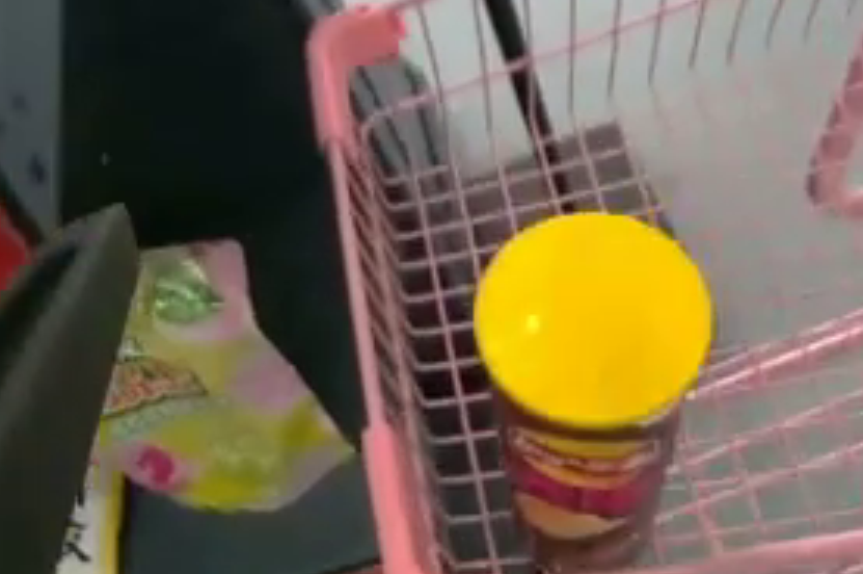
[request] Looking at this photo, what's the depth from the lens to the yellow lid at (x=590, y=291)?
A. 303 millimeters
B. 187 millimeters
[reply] A. 303 millimeters
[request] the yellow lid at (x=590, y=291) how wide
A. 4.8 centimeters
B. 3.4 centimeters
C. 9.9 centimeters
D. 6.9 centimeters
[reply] D. 6.9 centimeters
